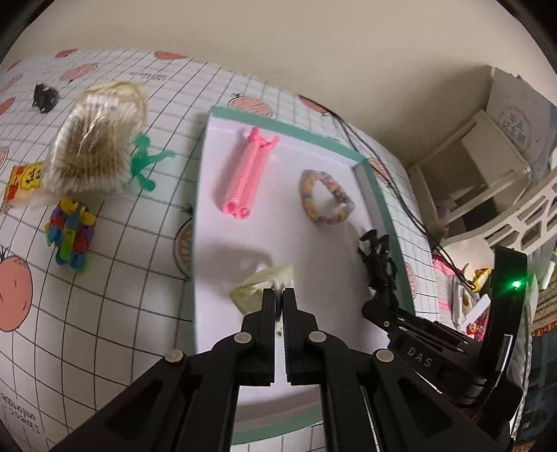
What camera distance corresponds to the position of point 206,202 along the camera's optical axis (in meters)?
0.176

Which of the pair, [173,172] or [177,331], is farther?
[173,172]

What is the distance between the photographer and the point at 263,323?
8.5 cm

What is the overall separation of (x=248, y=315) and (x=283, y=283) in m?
0.042

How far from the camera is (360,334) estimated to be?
18.7 cm

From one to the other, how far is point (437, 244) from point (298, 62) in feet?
1.400

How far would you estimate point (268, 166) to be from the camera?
22.4 cm

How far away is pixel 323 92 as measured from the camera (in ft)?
1.171

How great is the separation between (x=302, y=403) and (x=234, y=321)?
0.300ft

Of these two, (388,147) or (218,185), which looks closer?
(218,185)

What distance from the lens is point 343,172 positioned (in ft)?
0.940

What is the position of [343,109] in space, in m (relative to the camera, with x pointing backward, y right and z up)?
(-0.385, 0.131, 0.238)

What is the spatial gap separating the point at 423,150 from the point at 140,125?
1.862 feet

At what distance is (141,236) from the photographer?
140 mm

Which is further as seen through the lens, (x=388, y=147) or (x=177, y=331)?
(x=388, y=147)

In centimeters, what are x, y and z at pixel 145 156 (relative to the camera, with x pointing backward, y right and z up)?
(-15.5, -11.2, 6.1)

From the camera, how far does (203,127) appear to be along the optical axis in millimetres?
214
